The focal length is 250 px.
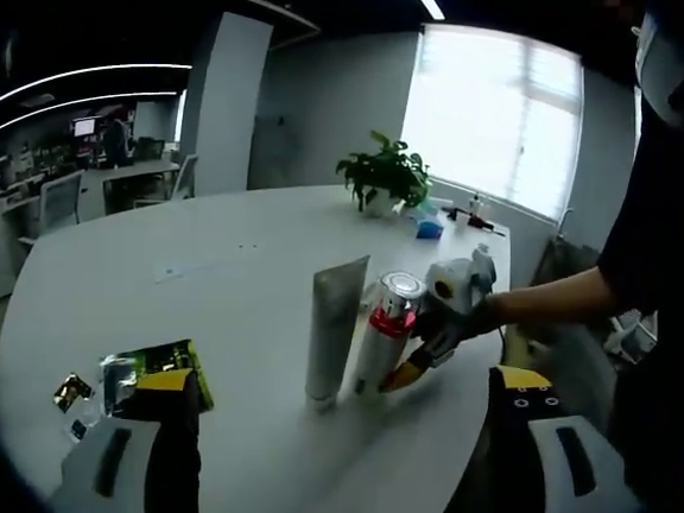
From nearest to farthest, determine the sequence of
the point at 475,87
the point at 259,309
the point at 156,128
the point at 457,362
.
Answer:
the point at 457,362 < the point at 259,309 < the point at 475,87 < the point at 156,128

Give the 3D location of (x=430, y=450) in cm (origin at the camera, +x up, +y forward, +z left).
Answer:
(-22.1, 21.1, -10.0)

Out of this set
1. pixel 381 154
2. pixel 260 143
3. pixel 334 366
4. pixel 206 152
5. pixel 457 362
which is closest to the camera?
pixel 334 366

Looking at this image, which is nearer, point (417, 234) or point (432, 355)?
point (432, 355)

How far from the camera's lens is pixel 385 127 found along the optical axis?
98.09 inches

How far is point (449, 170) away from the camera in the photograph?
226.0 cm

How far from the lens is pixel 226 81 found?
215.7 centimetres

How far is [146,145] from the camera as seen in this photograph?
2512 millimetres

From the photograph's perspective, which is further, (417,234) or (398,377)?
(417,234)

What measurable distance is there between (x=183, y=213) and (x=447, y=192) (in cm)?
227.3

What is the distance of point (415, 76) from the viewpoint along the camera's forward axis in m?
2.132

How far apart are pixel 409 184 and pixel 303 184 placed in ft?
8.484

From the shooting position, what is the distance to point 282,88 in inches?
123.90

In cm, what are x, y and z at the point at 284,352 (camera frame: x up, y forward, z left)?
(-13.3, 32.8, 8.1)

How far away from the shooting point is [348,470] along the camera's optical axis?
0.610 ft

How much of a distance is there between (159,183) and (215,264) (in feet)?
9.657

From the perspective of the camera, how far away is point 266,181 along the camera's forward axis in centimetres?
374.4

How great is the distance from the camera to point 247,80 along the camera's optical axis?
2.350 metres

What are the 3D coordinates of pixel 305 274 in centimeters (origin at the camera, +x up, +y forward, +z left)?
(-3.9, 53.0, 7.7)

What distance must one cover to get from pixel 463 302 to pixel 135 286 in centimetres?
55.1

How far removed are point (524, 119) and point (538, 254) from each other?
1.295 m

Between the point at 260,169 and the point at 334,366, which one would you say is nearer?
the point at 334,366

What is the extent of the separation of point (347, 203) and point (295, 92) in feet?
9.467
